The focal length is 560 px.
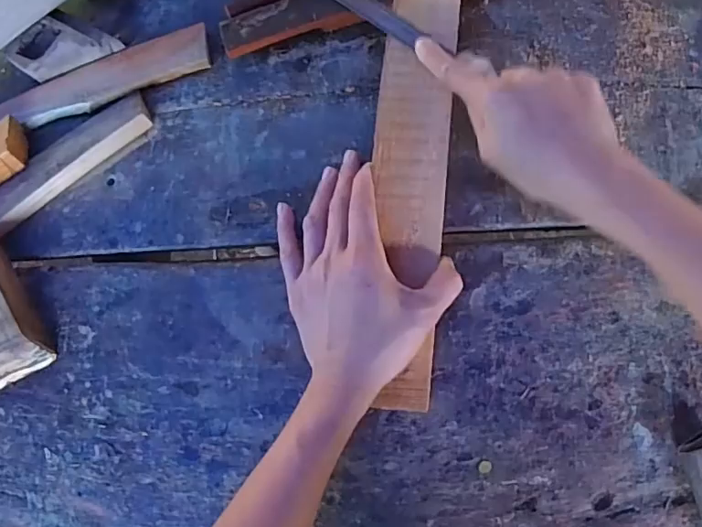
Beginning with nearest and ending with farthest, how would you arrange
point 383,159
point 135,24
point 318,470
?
point 318,470 → point 383,159 → point 135,24

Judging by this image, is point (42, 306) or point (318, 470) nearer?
point (318, 470)

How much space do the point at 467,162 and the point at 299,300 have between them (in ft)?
0.534

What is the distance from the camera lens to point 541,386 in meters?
0.377

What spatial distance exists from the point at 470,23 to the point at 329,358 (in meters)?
0.303

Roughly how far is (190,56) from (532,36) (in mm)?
293

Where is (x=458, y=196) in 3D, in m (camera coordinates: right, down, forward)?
(0.080, -0.050, 0.414)

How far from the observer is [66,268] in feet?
1.414

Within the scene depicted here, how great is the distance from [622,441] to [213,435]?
11.87 inches

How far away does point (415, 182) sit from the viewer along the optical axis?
39.2 centimetres

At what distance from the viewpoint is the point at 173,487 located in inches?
15.32

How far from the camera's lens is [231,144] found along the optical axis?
0.440 meters

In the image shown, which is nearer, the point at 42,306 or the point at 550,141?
the point at 550,141

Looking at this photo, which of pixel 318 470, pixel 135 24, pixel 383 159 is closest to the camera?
pixel 318 470

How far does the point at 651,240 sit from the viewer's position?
0.297m

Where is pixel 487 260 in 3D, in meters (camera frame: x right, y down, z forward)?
(0.099, -0.002, 0.401)

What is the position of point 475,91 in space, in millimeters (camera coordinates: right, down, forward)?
(82, -115, 358)

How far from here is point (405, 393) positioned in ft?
1.219

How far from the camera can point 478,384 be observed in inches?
15.04

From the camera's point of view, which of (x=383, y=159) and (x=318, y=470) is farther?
(x=383, y=159)

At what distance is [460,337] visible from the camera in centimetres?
39.0

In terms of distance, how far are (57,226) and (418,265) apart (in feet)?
1.010

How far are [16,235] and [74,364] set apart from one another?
0.137 metres
